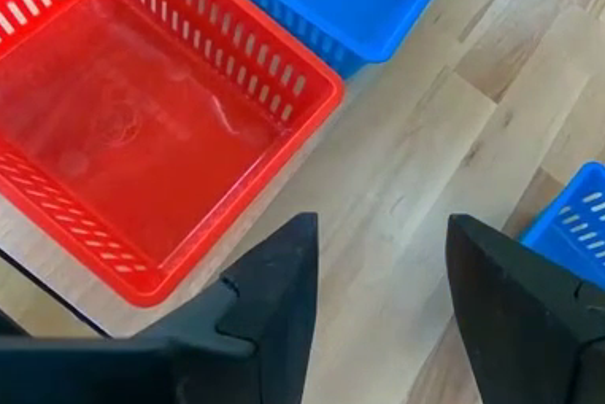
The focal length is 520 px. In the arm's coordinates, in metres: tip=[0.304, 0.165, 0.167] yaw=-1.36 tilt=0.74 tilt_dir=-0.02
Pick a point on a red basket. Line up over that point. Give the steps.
Red basket: pixel (96, 72)
Going straight down, the gripper lands at: (295, 306)
Offset right in the image ~ -0.108 m
Offset up in the image ~ 0.104 m
Image right, in the arm's axes = (cos(yaw), sin(yaw)) = (cos(-1.36), sin(-1.36)) = (0.209, -0.978)
Image up, in the arm's axes = (-sin(yaw), cos(yaw)) = (0.978, 0.209)
Move = offset right * image right + offset up * image up = -0.108 * (0.209, -0.978) + 0.104 * (0.978, 0.209) = (0.079, 0.127) m
Goal = tip + move = (0.304, 0.165) + (0.079, 0.127) = (0.383, 0.292) m
Distance to move = sqrt(0.079**2 + 0.127**2) = 0.150 m
Already lined up (within 0.02 m)? 0.150 >= 0.02, so no
